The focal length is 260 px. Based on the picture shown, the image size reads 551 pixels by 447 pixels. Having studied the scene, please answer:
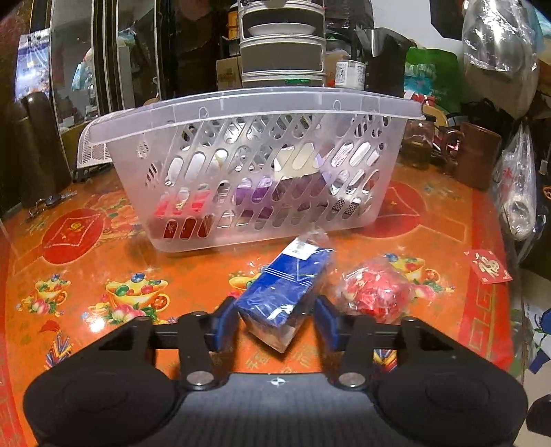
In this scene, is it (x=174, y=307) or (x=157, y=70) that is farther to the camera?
(x=157, y=70)

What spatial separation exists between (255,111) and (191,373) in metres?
0.150

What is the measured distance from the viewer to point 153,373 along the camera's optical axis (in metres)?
0.058

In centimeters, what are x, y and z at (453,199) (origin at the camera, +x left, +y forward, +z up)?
(-27.0, 31.6, 6.8)

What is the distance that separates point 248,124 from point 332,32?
3.314 ft

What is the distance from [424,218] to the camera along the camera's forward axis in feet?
0.887

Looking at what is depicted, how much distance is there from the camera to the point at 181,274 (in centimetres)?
20.7

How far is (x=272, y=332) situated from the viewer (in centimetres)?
12.3

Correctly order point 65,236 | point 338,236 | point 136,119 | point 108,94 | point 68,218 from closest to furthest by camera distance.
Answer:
point 136,119
point 338,236
point 65,236
point 68,218
point 108,94

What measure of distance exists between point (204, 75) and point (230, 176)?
1.336 m

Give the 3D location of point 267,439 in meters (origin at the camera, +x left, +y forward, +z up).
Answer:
(0.002, 0.042, -0.041)

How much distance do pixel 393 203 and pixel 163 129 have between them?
0.274 m

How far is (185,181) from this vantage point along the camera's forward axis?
0.182 meters

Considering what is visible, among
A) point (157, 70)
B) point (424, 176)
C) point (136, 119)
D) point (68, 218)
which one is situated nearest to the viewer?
point (136, 119)

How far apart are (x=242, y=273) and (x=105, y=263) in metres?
0.147

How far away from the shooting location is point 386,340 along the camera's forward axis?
88 millimetres

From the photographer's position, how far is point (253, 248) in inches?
9.22

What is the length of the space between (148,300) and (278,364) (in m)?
0.114

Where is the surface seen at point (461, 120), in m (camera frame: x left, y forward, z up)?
(-0.729, 0.718, 0.482)

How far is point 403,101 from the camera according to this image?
0.539 feet

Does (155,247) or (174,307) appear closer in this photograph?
(174,307)

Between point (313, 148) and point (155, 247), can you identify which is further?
point (155, 247)

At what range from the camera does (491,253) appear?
213mm
